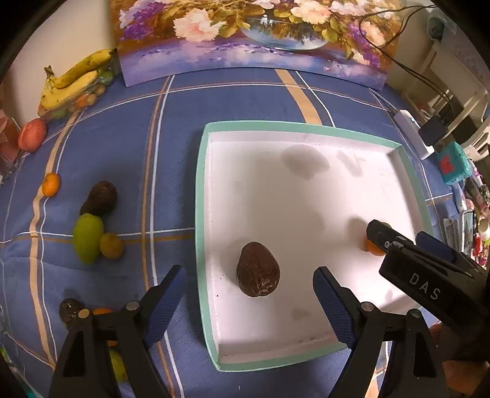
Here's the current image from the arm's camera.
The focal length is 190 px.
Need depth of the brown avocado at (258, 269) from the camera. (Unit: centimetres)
Close to 13.4cm.
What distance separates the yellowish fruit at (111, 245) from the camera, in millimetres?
139mm or so.
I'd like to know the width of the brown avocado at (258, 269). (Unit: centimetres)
The brown avocado at (258, 269): about 3.4cm.
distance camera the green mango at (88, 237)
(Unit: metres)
I'd say 0.129m.
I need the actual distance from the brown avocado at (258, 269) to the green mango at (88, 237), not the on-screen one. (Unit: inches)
I'd say 6.3in.
